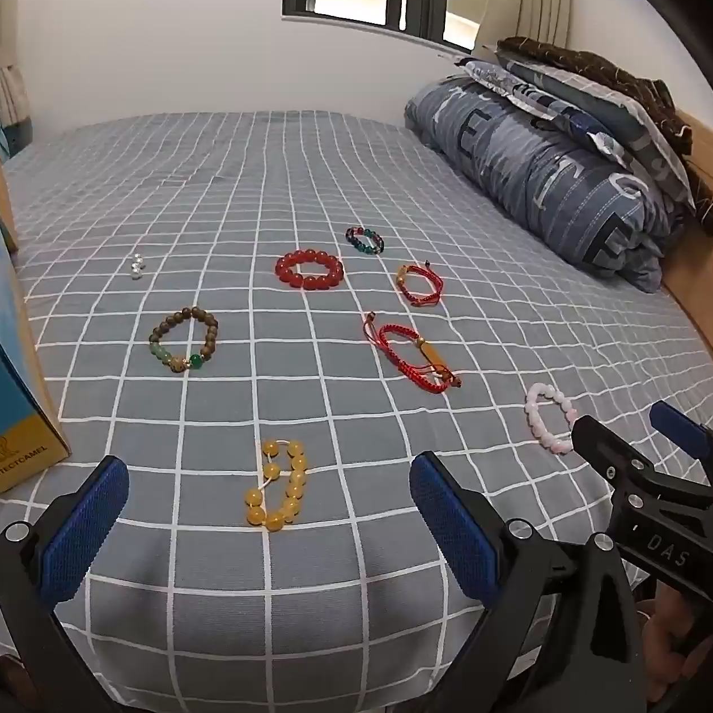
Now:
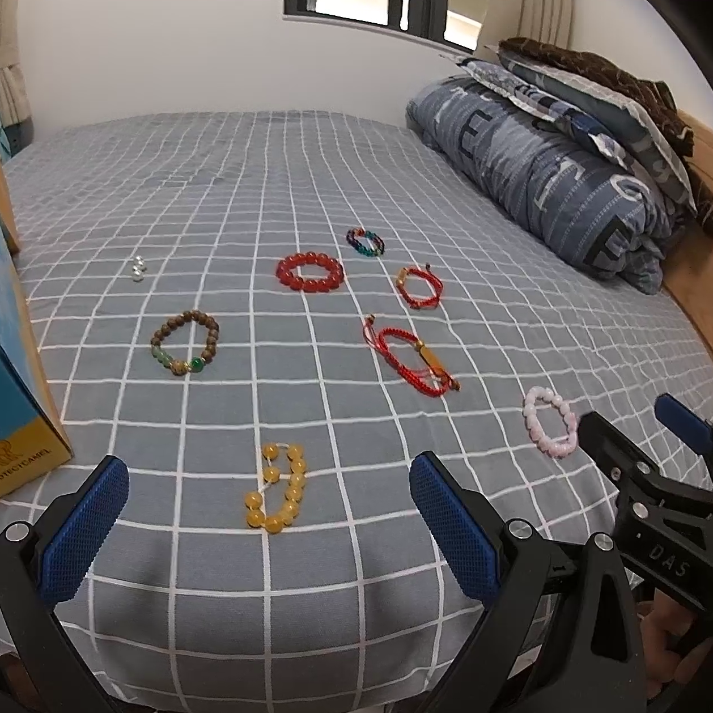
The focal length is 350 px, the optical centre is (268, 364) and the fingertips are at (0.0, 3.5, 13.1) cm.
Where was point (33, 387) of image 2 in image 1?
[30, 383]
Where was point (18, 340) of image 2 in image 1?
[16, 337]
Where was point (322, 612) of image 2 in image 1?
[325, 612]
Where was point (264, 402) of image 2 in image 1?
[264, 398]
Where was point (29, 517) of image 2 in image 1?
[26, 516]
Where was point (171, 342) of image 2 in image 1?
[170, 339]
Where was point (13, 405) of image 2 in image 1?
[10, 401]
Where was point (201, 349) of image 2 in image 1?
[200, 346]
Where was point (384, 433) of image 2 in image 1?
[385, 430]
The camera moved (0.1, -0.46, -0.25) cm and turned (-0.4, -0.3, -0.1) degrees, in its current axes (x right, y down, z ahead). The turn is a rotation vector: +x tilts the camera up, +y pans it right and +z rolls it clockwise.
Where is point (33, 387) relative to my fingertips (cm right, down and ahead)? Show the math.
Match in image 1: (30, 383)
Lens distortion: too large to triangulate
Depth ≈ 17.1 cm
Right of the camera ≈ -13.8 cm
Down from the camera ≈ 1.3 cm
Offset = (right, down, depth) - fingertips = (-13.8, 1.3, 17.1) - (0.0, 3.5, 13.1) = (-13.8, -2.2, 4.0) cm
Between the fingers? no
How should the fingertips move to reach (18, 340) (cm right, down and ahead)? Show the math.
Match in image 1: (16, 337)
Lens distortion: too large to triangulate
Depth ≈ 18.7 cm
Right of the camera ≈ -16.5 cm
Down from the camera ≈ -1.6 cm
Offset = (right, down, depth) - fingertips = (-16.5, -1.6, 18.7) - (0.0, 3.5, 13.1) = (-16.5, -5.1, 5.6) cm
Between the fingers? no
